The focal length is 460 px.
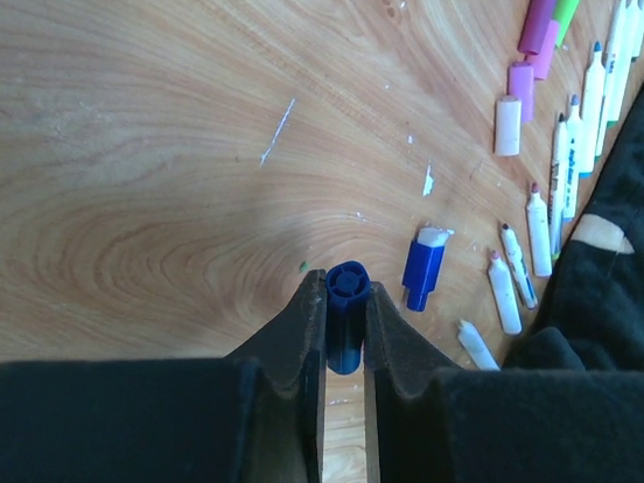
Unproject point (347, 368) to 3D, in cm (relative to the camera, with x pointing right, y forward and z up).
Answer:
(0.8, 13.8, -3.8)

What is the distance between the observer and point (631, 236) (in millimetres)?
395

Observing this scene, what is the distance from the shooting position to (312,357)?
8.4 centimetres

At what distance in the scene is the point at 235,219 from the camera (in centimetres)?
13.6

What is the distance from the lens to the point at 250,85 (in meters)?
0.125

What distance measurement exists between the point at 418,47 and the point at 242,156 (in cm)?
8.8

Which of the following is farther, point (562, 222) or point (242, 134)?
point (562, 222)

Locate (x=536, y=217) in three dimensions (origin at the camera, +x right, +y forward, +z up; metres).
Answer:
(0.150, 0.310, 0.017)

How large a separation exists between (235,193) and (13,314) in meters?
0.060

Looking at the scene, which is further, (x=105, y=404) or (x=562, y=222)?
(x=562, y=222)

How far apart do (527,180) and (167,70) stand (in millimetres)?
258

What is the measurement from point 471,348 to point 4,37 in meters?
0.285

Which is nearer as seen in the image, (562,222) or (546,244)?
(546,244)

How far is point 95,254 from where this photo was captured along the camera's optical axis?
0.110 m

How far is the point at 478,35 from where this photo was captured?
0.655ft

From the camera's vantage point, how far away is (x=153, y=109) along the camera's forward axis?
109 millimetres

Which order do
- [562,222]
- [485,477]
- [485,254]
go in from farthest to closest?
[562,222], [485,254], [485,477]

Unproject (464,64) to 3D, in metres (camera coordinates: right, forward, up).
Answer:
(0.064, 0.199, 0.079)

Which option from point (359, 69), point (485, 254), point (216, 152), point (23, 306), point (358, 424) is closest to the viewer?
point (23, 306)

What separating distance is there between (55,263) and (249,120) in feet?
0.197

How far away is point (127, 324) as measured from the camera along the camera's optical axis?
0.400ft

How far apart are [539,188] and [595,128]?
7.8 centimetres

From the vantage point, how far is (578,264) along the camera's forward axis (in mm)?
396
